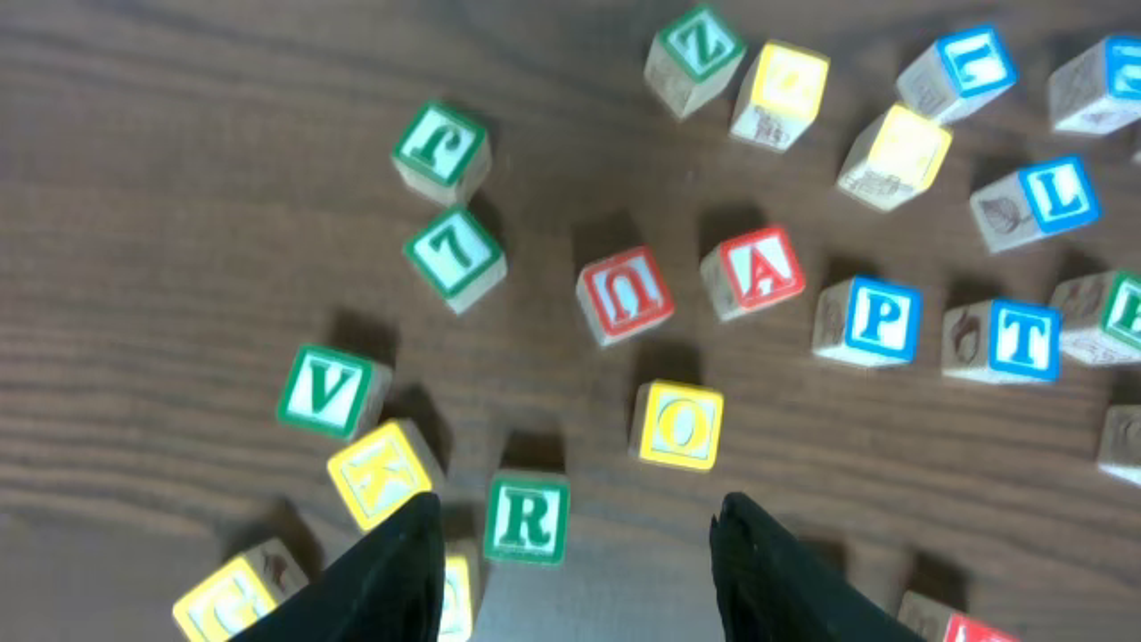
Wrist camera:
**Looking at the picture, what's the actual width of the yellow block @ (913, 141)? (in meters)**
0.03 meters.

